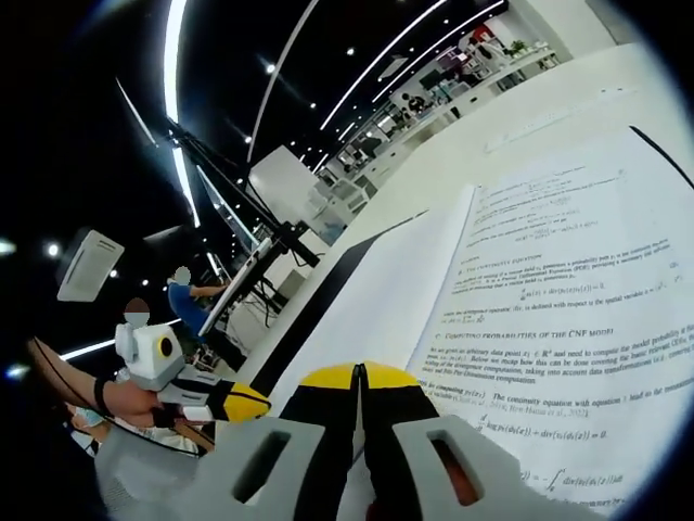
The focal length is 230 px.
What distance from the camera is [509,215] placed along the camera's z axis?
0.439ft

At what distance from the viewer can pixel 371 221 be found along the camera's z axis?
477 mm

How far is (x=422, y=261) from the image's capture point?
0.191 metres

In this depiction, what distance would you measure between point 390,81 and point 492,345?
6.513 meters

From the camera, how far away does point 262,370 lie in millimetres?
313

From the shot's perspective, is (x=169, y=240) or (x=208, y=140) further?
(x=208, y=140)

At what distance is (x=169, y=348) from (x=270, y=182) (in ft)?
15.084

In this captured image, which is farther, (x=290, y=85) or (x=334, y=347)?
(x=290, y=85)

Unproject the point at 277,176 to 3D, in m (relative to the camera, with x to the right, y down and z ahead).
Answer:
(-1.607, -1.822, 4.250)

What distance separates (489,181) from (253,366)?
46.8 centimetres

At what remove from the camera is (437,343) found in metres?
0.112

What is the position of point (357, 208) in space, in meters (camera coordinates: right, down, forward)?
(0.023, -0.842, 3.345)

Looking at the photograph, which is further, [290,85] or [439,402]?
[290,85]

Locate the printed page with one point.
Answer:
(564, 294)

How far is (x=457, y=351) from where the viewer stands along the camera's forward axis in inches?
3.85

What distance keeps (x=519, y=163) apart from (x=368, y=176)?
280.7 cm

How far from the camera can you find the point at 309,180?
4468 millimetres

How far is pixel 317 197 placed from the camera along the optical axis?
3.840 m
